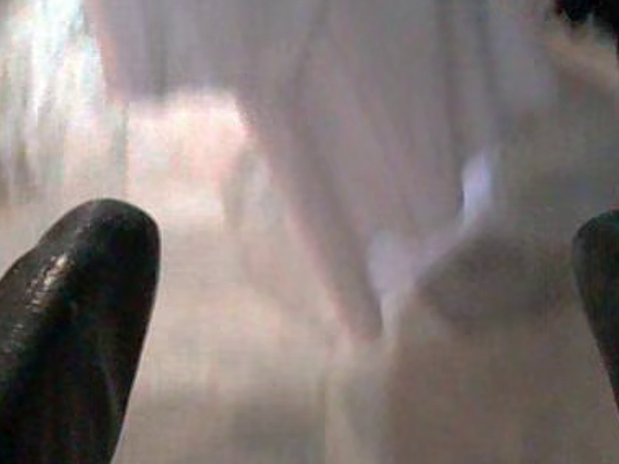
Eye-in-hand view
What's the depth to the surface at x=302, y=72?
A. 322 millimeters
B. 841 millimeters
C. 1359 millimeters
D. 521 millimeters
D. 521 millimeters

Ranking the surface at x=332, y=438 and the surface at x=30, y=322 by distance from the camera, which comes out farther?
A. the surface at x=332, y=438
B. the surface at x=30, y=322
A. the surface at x=332, y=438

Given the surface at x=74, y=290 and the surface at x=252, y=254, return the one farther from the camera.
A. the surface at x=252, y=254
B. the surface at x=74, y=290
A. the surface at x=252, y=254

